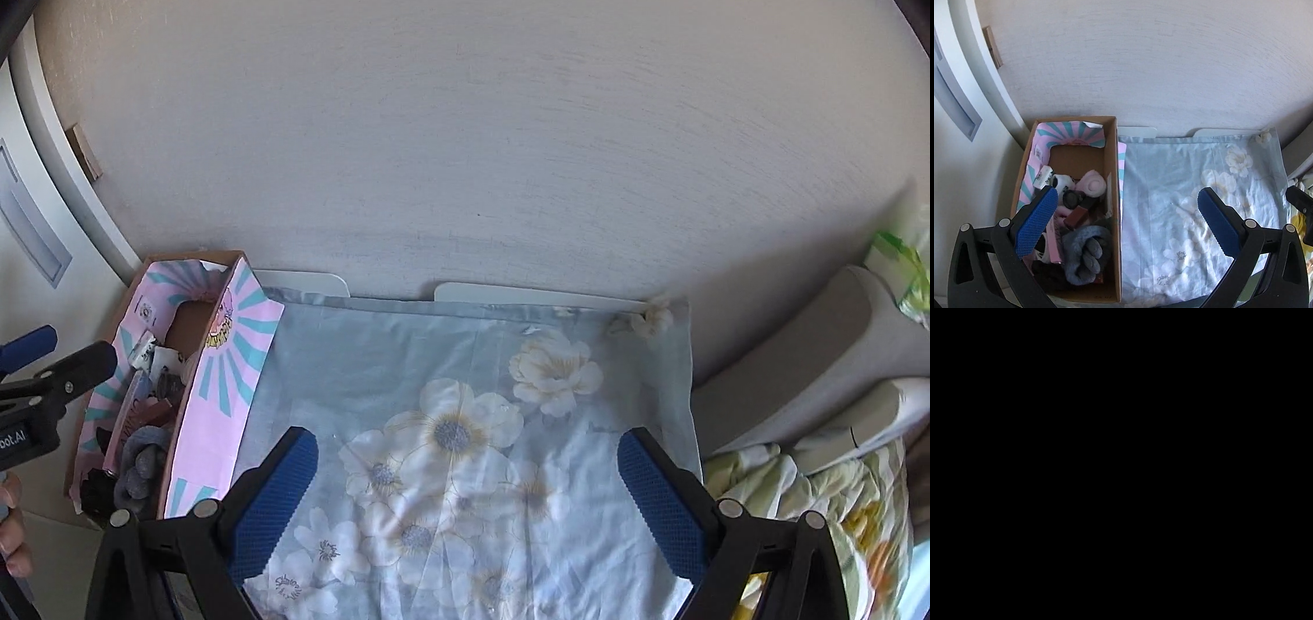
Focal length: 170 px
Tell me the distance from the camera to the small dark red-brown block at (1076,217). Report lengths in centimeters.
25.6
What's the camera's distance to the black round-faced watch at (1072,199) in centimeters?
28.8
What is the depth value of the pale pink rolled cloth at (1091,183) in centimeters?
31.6
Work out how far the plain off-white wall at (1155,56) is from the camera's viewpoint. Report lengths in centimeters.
22.6
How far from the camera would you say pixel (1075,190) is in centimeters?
30.4
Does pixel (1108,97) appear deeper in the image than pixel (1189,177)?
No
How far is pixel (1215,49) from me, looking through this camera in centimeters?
19.6
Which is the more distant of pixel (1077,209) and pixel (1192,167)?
pixel (1192,167)
